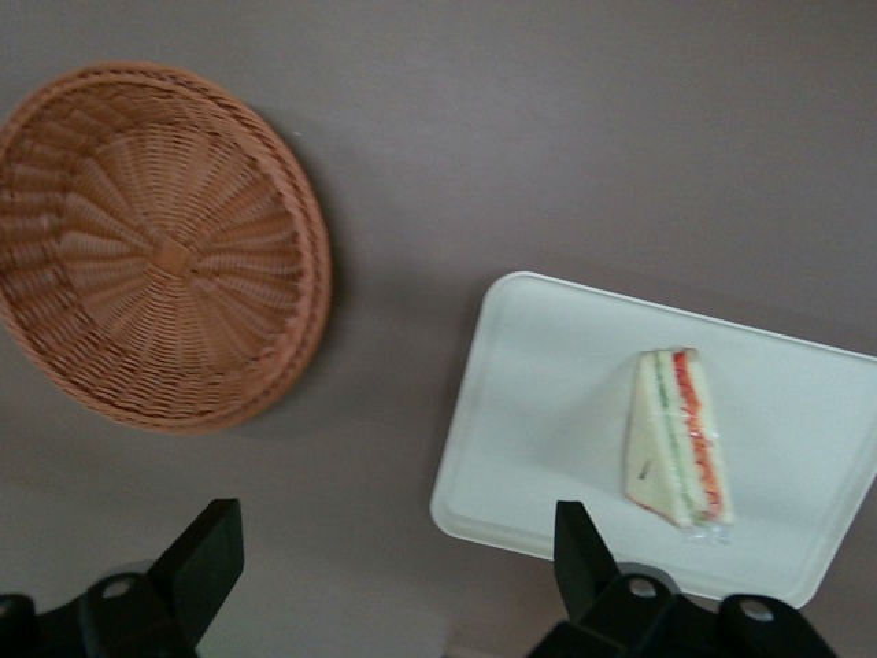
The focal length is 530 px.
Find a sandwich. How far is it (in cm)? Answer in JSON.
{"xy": [674, 439], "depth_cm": 41.7}
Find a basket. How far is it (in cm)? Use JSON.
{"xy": [159, 247], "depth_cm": 45.9}
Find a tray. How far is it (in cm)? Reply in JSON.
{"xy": [548, 411], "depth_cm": 48.5}
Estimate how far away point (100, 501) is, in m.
0.54
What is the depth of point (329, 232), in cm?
45.7
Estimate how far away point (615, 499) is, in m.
0.50
